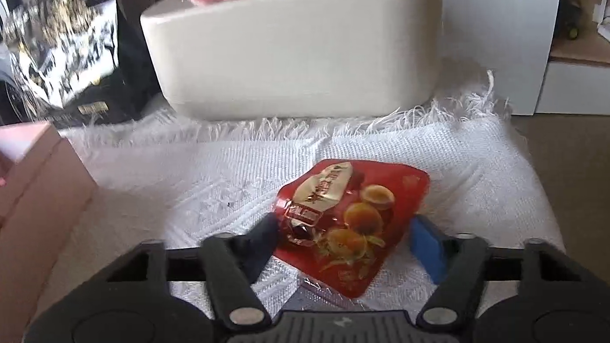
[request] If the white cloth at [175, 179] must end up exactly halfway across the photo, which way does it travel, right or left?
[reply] right
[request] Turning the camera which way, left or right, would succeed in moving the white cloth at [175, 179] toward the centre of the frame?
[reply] left
